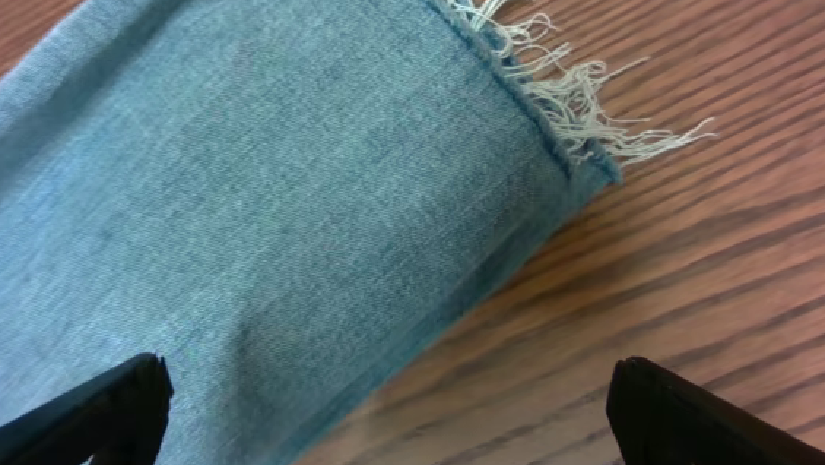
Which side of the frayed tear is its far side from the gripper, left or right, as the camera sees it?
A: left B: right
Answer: B: right
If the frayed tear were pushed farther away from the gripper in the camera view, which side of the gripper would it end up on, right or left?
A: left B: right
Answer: B: right
